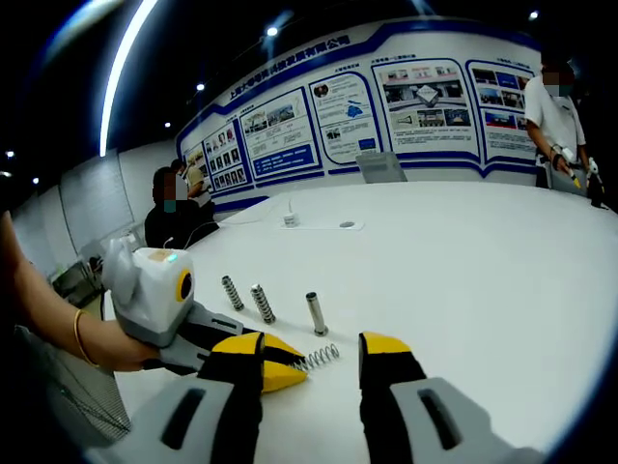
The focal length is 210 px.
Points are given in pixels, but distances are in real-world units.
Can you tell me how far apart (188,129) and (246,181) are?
2064 mm

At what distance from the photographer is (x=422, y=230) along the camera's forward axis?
40.4 cm

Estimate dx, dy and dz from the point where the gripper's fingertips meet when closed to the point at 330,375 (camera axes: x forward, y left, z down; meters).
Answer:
(0.038, -0.013, 0.069)

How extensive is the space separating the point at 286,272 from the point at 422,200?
51.1 cm

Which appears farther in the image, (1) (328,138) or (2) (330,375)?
(1) (328,138)

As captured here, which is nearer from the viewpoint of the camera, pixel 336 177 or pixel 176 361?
pixel 176 361

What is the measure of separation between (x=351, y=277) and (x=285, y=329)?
13.1 centimetres

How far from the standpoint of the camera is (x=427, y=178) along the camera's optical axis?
71.48 inches

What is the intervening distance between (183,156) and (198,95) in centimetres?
151.1

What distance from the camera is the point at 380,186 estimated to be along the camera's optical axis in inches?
36.78

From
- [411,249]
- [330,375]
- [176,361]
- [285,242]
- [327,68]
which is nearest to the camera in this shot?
[176,361]

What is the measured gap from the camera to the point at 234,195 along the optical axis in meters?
3.396

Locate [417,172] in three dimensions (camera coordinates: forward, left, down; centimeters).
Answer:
(184.5, -109.9, -69.7)

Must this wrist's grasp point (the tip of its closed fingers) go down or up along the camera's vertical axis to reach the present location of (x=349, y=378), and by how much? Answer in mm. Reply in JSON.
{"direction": "down", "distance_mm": 69}

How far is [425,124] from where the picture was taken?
5.078 ft

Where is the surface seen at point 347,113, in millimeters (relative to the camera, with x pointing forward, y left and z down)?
(1888, -375, -1366)

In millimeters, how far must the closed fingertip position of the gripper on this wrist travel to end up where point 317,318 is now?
84

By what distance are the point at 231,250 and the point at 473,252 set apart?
572 millimetres

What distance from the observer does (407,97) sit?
148.9cm

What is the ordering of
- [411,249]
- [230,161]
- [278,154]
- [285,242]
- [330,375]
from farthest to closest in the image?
[230,161]
[278,154]
[285,242]
[411,249]
[330,375]

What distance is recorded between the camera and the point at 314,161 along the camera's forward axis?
2.380 meters

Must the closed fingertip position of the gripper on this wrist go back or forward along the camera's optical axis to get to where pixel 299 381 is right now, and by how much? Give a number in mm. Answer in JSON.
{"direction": "forward", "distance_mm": 31}

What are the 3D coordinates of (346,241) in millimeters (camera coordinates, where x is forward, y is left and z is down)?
(438, -73, 5)

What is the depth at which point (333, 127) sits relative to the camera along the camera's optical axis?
80.21 inches

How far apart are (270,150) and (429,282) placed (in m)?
2.768

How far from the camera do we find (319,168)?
2.396 m

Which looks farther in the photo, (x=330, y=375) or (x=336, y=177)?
(x=336, y=177)
